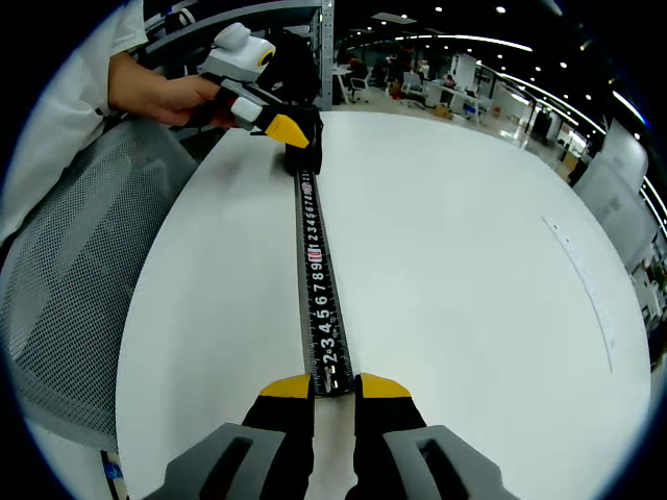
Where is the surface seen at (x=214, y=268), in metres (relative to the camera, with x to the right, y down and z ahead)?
(-0.105, 0.004, 0.169)

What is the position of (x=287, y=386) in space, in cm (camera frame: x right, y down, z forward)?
(-2.2, 5.5, 8.6)

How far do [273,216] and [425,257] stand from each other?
5.98 inches

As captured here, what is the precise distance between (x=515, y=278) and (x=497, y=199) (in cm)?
14.4

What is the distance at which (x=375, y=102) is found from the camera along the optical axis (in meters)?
3.166

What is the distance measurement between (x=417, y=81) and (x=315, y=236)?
5.313m

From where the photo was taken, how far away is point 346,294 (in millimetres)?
161

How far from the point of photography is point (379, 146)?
34.4 centimetres

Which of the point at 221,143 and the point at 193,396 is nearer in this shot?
the point at 193,396

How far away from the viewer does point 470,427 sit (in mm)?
99

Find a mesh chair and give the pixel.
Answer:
(73,293)

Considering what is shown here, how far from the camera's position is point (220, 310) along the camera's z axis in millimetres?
148

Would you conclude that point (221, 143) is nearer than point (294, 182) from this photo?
No

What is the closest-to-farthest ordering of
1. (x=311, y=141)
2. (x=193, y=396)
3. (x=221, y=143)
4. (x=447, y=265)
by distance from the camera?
(x=193, y=396), (x=447, y=265), (x=311, y=141), (x=221, y=143)

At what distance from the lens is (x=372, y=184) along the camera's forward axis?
0.257 m

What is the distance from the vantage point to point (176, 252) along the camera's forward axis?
0.179 m

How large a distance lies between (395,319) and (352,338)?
0.110 feet

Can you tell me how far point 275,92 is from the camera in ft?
2.867
